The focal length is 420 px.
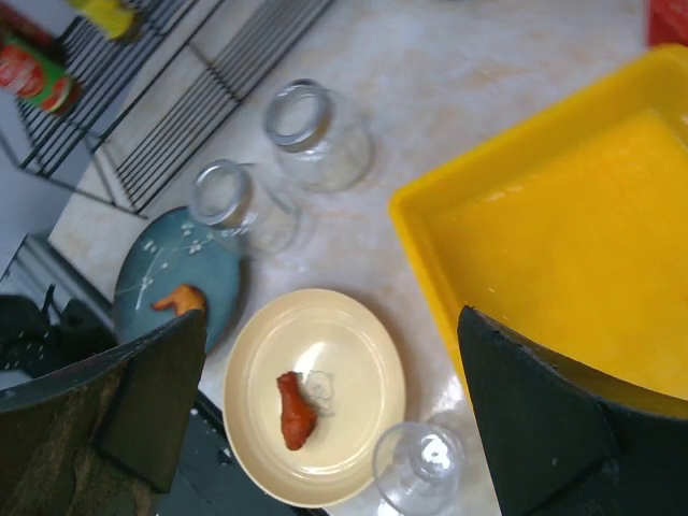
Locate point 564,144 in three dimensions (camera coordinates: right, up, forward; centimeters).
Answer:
(19.2, 10.2, 36.3)

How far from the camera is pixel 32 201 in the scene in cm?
71.8

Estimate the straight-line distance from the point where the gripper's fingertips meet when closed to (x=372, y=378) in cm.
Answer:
26.5

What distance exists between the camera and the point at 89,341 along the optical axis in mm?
546

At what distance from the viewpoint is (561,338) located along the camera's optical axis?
0.34 meters

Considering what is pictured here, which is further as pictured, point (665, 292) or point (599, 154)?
point (599, 154)

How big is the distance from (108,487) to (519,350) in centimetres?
9.7

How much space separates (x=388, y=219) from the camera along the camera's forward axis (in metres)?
0.44

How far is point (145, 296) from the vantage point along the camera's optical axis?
1.811ft

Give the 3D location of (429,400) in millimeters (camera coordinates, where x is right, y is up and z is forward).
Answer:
(76, -124, 376)

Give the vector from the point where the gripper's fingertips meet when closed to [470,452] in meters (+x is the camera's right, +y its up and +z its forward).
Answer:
(0.109, -0.139, 0.201)

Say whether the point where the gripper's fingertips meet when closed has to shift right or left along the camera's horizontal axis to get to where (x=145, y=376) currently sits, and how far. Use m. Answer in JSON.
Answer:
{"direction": "left", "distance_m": 0.044}

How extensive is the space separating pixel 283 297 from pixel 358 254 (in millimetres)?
90

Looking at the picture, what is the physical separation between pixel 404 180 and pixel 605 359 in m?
0.24

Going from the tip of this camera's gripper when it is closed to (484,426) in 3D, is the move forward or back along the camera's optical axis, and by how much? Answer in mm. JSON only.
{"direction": "back", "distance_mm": 25}

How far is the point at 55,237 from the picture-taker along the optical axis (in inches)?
27.46

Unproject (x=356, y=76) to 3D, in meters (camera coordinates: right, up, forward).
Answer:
(0.015, 0.221, 0.503)

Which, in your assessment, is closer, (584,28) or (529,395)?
(529,395)

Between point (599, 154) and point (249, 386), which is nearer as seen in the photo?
point (599, 154)

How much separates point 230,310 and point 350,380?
158 millimetres

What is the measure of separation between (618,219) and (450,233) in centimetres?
13.8

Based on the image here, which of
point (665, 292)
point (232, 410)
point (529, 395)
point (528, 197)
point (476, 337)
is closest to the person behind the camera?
point (529, 395)

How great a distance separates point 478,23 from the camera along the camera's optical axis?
449 millimetres

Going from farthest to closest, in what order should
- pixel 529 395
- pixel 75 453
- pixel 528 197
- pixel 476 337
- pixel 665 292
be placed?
1. pixel 528 197
2. pixel 665 292
3. pixel 476 337
4. pixel 529 395
5. pixel 75 453

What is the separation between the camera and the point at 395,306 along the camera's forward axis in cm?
41.1

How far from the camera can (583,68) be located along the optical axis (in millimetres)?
390

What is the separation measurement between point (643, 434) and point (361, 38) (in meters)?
0.55
